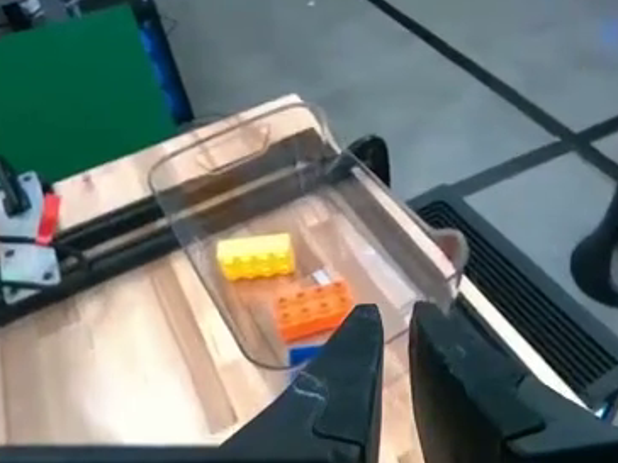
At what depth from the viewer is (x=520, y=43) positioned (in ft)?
7.523

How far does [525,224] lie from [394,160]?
0.506 metres

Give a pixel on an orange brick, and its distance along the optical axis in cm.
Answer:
(314, 311), 44.9 cm

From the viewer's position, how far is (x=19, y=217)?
59.5 centimetres

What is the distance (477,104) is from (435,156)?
349mm

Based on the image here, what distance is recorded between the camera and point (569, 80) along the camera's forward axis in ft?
6.746

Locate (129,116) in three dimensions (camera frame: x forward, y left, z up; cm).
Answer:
(149.4, 46.6, 30.3)

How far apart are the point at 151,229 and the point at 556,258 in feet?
4.103

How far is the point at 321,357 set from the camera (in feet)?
0.264

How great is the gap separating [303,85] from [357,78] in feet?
0.744

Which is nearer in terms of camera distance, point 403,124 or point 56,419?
point 56,419

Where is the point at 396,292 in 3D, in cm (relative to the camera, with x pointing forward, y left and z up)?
(48.4, -7.8, -5.4)

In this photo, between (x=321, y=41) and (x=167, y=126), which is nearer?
(x=167, y=126)

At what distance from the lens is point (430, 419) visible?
0.087m

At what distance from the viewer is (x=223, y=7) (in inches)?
116.52

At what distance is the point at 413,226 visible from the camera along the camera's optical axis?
51.2 centimetres

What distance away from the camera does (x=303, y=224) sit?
56.0cm

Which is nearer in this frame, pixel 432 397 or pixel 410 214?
pixel 432 397
